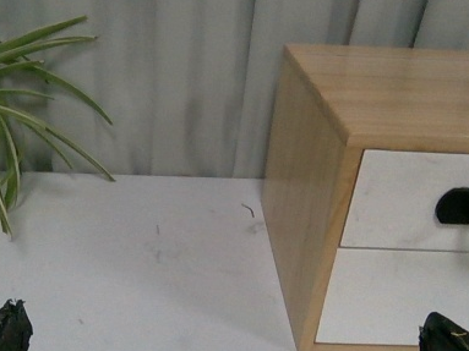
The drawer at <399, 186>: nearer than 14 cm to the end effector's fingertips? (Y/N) N.
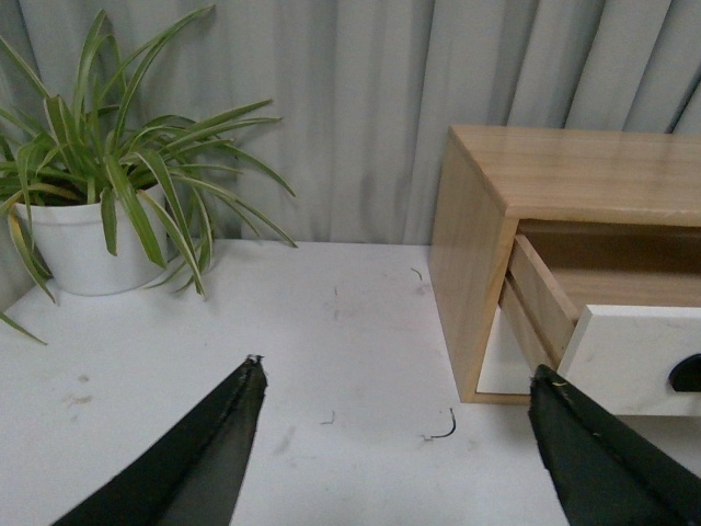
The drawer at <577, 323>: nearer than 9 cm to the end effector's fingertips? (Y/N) N.
